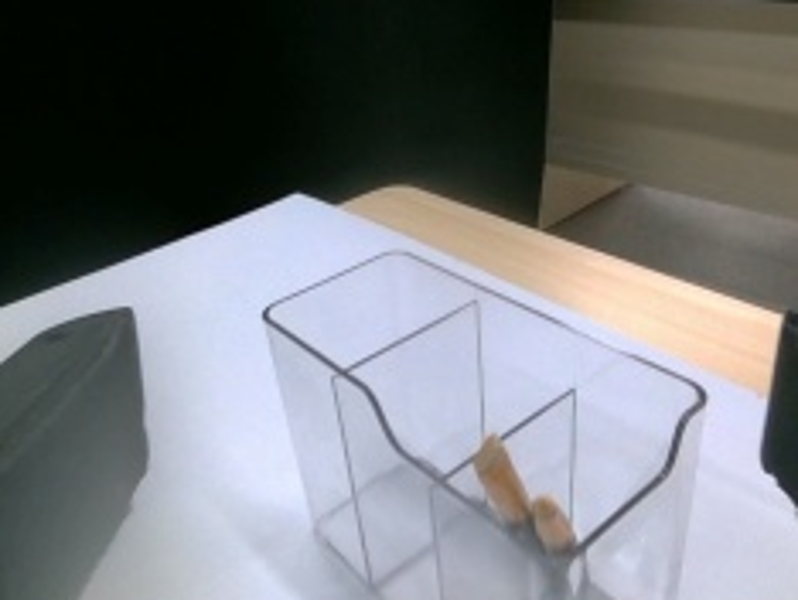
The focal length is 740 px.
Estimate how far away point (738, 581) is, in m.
0.249
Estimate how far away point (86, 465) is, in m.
0.077
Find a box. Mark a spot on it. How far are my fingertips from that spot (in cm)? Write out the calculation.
Where the fingertips would meet: at (446, 338), depth ≈ 11.2 cm
Box: at (421, 363), depth ≈ 23.9 cm
Forward = object depth - fingertip depth = 23.9 - 11.2 = 12.7 cm
Right of the fingertips ≈ 0.2 cm
Down from the fingertips ≈ 1.5 cm
Straight-line distance = sqrt(forward^2 + right^2 + down^2) = sqrt(12.7^2 + 0.2^2 + 1.5^2) = 12.8 cm
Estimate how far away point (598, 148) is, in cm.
158.3
